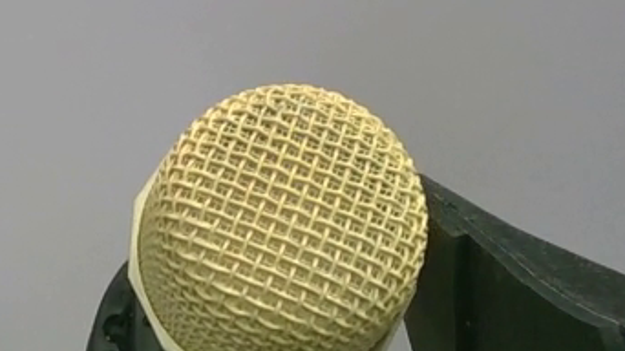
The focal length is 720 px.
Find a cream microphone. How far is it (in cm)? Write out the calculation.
Location: (278, 240)
Endpoints: (134, 226), (423, 256)
Size in the image = √((423 − 134)² + (256 − 226)²) = 291 px
Physical size ≈ 4.4 cm
Depth = focal length × physical size ÷ size in the image = 720 × 4.4 ÷ 291 = 10.9 cm
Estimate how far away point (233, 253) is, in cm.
10.2
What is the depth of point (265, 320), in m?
0.100
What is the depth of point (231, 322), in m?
0.101
